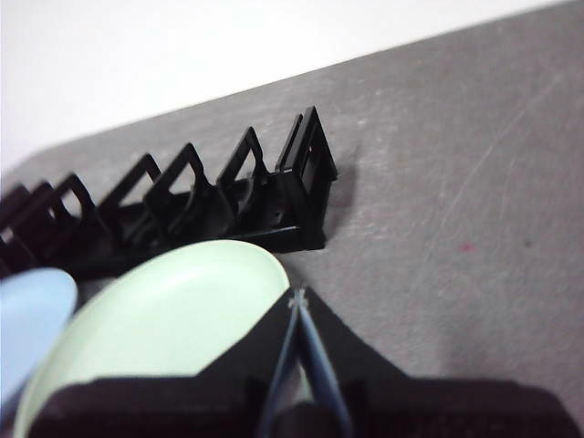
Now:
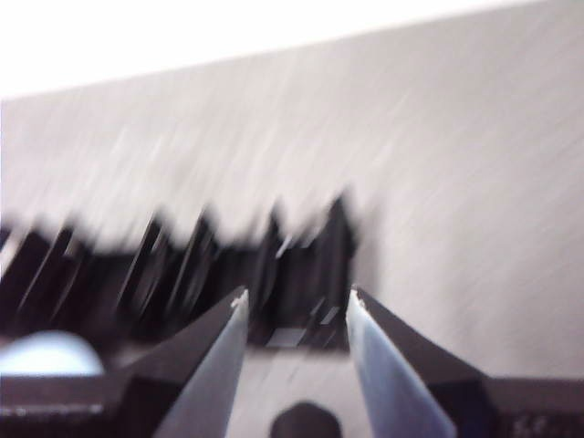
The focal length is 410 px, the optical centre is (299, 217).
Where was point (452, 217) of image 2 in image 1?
[418, 149]
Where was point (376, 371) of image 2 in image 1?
on the gripper
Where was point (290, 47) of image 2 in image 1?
[287, 81]
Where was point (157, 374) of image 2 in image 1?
on the gripper
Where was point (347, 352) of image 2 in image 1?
[309, 246]
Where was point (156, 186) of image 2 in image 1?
hidden
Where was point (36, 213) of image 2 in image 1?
hidden
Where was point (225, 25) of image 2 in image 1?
[234, 69]
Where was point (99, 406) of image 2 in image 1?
on the gripper
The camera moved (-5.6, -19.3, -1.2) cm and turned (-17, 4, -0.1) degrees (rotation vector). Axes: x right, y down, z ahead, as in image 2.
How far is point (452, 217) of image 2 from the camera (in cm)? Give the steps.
Same point in image 1: (418, 149)
Lens distortion: small
Without the rotation = (418, 149) rotated by (17, -4, 0.1) degrees = (398, 16)
Disparity in y = 16 - 217 = -201 px
Pixels from centre = 16 - 217 = -201 px
Depth = (focal length * move down - pixels from centre * move ahead) / disparity = (410 * (-19.3) - (-201) * (-1.2)) / (-201) = (-7913 - 241.2) / (-201) = -8154.2 / (-201) = 40.6 cm
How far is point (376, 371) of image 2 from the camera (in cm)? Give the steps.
Same point in image 1: it moves with the camera, so can't triangulate
Estimated depth ≈ 10.2 cm
